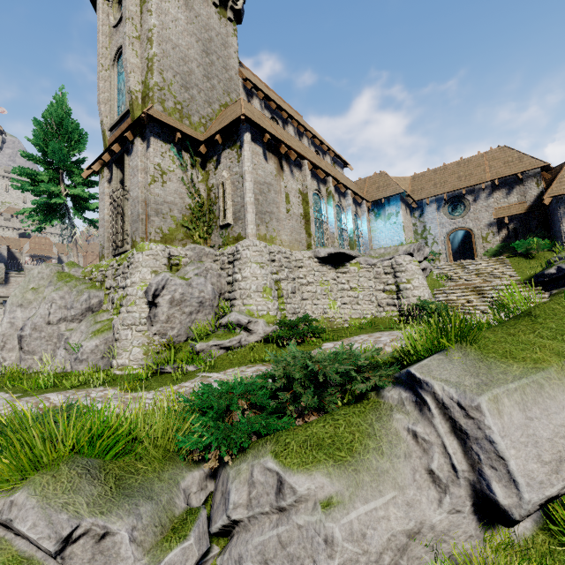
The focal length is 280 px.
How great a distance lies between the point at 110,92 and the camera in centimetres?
1593

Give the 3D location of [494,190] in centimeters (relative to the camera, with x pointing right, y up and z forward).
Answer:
(1649, 716, 2194)

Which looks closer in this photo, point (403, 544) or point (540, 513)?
point (403, 544)

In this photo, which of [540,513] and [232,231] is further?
[232,231]

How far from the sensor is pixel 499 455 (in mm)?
3016

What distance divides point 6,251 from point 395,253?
279 ft

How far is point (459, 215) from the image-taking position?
23.3 metres

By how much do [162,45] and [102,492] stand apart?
18252 mm

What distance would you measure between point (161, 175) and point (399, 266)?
496 inches

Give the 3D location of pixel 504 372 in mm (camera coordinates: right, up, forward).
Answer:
(2788, -1125, 3547)

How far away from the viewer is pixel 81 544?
2.56 meters

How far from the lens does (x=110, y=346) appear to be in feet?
33.3

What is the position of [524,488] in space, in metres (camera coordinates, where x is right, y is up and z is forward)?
(2.46, -2.09, 2.87)

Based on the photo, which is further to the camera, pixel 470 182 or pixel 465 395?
pixel 470 182

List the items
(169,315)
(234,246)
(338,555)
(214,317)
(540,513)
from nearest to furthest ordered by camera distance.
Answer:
1. (338,555)
2. (540,513)
3. (169,315)
4. (214,317)
5. (234,246)

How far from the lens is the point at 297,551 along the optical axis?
10.3 ft

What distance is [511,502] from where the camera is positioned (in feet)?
9.64

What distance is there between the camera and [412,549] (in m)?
3.22

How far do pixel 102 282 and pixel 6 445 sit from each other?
1310 centimetres

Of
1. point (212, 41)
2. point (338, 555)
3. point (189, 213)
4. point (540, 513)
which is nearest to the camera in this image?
point (338, 555)

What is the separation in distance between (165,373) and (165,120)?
11.4m

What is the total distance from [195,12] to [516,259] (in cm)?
2454

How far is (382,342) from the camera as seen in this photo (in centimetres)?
785
